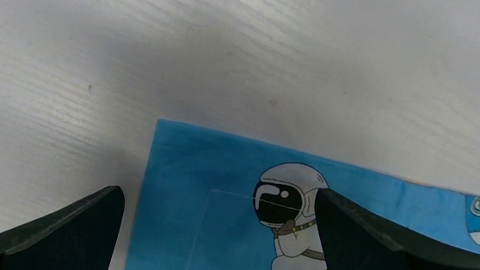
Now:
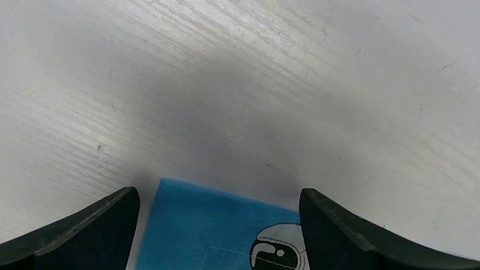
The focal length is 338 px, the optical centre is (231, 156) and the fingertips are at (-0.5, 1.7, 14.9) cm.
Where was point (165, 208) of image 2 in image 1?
[163, 150]
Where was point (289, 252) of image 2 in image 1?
[293, 193]
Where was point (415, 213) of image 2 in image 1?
[421, 149]
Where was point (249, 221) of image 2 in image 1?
[252, 161]
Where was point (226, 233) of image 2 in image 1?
[228, 175]
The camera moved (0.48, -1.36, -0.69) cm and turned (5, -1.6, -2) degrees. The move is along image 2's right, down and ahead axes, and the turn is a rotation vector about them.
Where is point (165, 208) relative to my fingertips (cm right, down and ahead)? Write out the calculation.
Match in image 1: (163, 150)
Lens distortion: small
Corrected for the turn = (163, 150) rotated by (-5, 1.6, 2) degrees = (172, 177)
Shift in y = 177 - 208 = -31 px
Pixels from centre = 177 - 156 = 21 px
Depth = (focal length * move down - pixels from centre * move ahead) / shift = (338 * (-1.36) - 21 * (-0.69)) / (-31) = (-459.68 - (-14.49)) / (-31) = -445.19 / (-31) = 14.4 cm
Right of the camera = (x - centre x) * depth / focal length = (165 - 231) * 14.4 / 338 = -2.8 cm
Down from the camera = (y - centre y) * depth / focal length = (208 - 156) * 14.4 / 338 = 2.2 cm
Offset = (right, down, depth) - fingertips = (-2.8, 2.2, 14.4) - (-0.5, 1.7, 14.9) = (-2.3, 0.5, -0.5) cm
Between the fingers? maybe
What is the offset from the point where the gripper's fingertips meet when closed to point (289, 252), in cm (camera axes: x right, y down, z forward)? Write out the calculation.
Match in image 1: (293, 193)
Lens distortion: small
Corrected for the turn = (293, 193) rotated by (-5, 1.6, 2) degrees = (302, 226)
Shift in y = 226 - 252 = -26 px
Pixels from centre = 226 - 156 = 70 px
Depth = (focal length * move down - pixels from centre * move ahead) / shift = (338 * (-1.36) - 70 * (-0.69)) / (-26) = (-459.68 - (-48.3)) / (-26) = -411.38 / (-26) = 15.8 cm
Right of the camera = (x - centre x) * depth / focal length = (289 - 231) * 15.8 / 338 = 2.7 cm
Down from the camera = (y - centre y) * depth / focal length = (252 - 156) * 15.8 / 338 = 4.5 cm
Offset = (right, down, depth) - fingertips = (2.7, 4.5, 15.8) - (-0.5, 1.7, 14.9) = (3.2, 2.8, 0.9) cm
Between the fingers? no
